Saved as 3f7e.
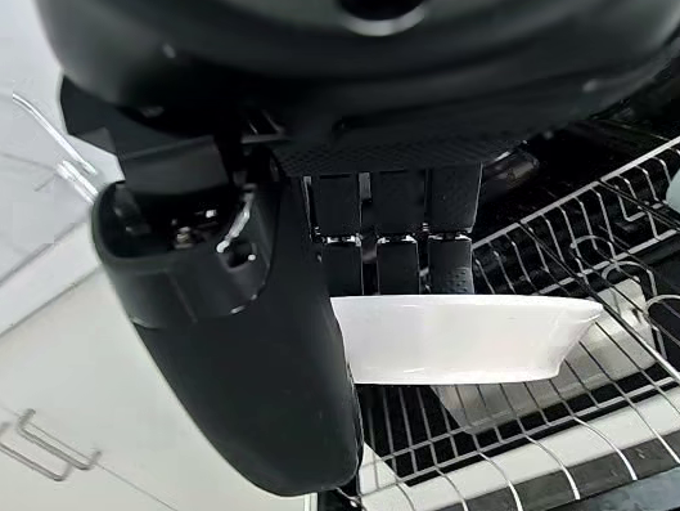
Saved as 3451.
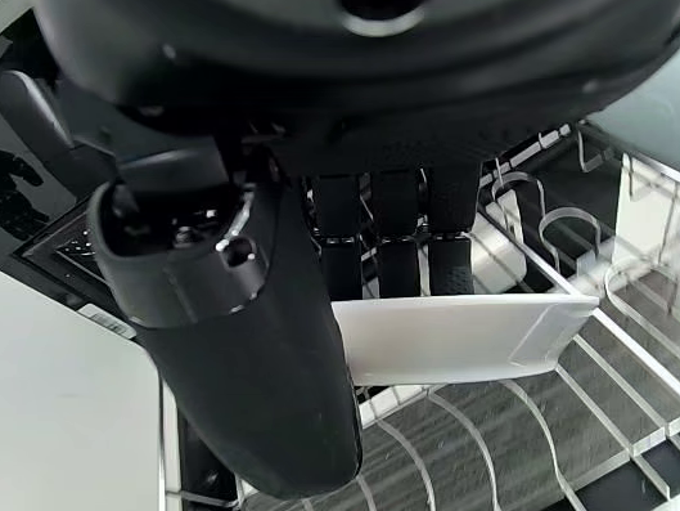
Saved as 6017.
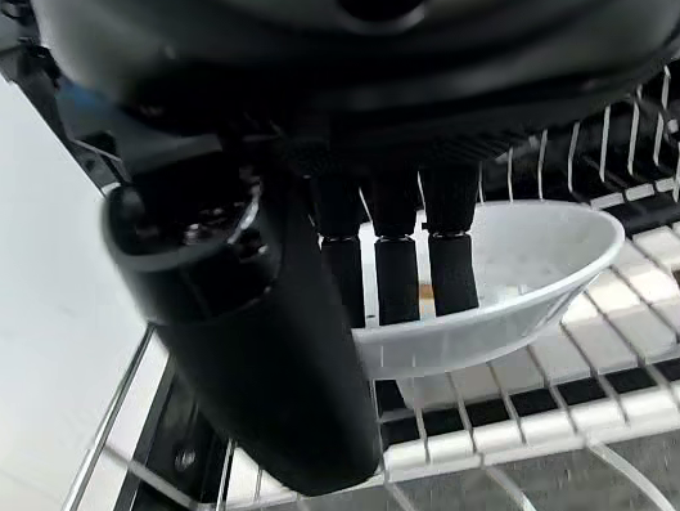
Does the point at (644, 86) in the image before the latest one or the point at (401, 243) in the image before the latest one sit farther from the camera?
the point at (644, 86) in the image before the latest one
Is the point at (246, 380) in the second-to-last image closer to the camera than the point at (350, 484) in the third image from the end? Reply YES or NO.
YES
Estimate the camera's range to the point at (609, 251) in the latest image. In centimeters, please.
12.3 centimetres
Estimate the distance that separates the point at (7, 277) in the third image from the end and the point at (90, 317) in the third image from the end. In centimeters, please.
9.5 centimetres
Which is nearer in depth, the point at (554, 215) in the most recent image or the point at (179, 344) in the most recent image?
the point at (179, 344) in the most recent image
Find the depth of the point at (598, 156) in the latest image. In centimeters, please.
25.9 centimetres
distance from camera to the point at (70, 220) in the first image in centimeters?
41.2 centimetres
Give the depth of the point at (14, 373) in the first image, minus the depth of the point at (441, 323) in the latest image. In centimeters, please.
36.6 centimetres
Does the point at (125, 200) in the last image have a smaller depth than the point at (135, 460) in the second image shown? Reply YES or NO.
YES
